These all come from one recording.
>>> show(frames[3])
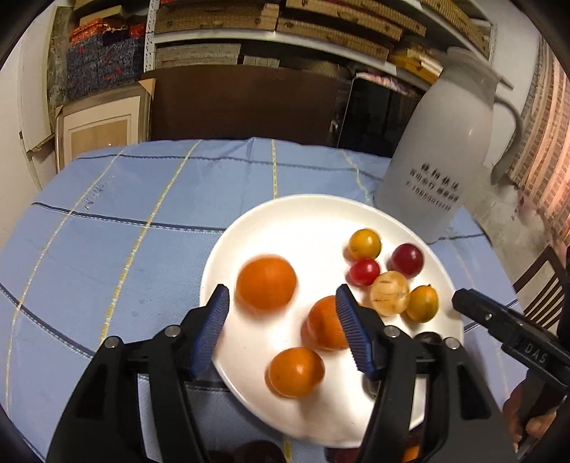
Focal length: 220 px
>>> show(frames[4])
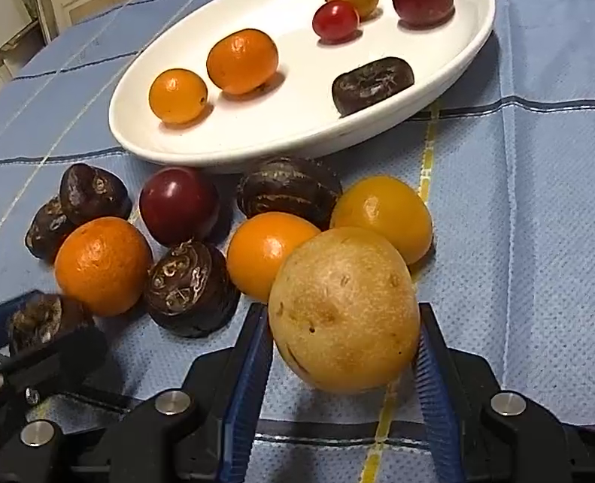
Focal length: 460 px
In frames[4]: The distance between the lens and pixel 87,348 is 16 centimeters.
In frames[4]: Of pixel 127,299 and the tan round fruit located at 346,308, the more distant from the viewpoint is pixel 127,299.
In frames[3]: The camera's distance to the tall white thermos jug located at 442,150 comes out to 21 centimeters.
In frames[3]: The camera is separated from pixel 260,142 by 42 centimeters.
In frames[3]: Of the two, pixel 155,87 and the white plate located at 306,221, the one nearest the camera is the white plate located at 306,221.
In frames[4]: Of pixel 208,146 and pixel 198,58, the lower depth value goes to pixel 208,146.
